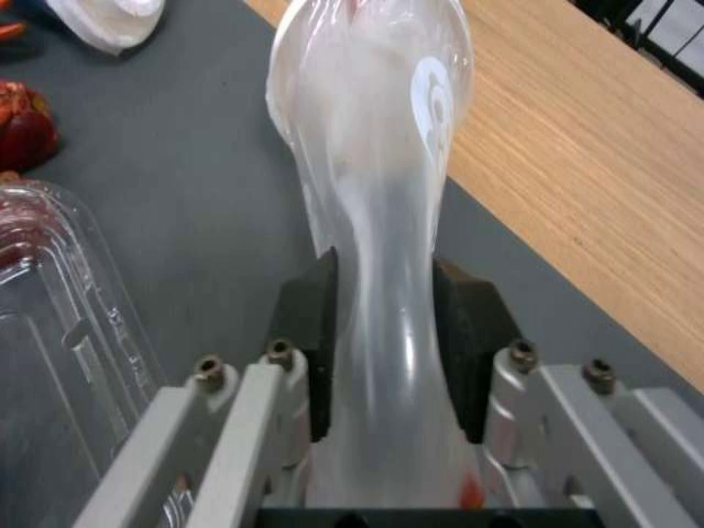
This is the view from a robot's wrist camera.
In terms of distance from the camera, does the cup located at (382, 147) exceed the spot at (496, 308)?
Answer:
Yes
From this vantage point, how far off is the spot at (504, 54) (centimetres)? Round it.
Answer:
26 cm
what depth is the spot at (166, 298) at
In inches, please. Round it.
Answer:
6 in
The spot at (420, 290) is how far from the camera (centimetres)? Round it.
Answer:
11 cm
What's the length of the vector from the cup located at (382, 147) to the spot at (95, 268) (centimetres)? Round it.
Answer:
12 cm
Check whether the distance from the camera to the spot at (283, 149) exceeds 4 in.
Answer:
Yes
